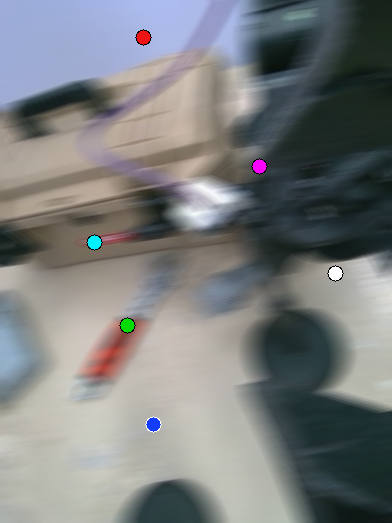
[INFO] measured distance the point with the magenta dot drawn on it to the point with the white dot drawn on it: 38.1 centimeters
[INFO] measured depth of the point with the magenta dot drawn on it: 14.0 centimeters
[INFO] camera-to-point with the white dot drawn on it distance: 47.9 centimeters
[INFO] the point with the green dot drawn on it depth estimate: 53.4 centimeters
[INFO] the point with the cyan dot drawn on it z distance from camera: 57.9 centimeters
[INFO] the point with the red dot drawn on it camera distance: 76.8 centimeters
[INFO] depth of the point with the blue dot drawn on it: 45.8 centimeters
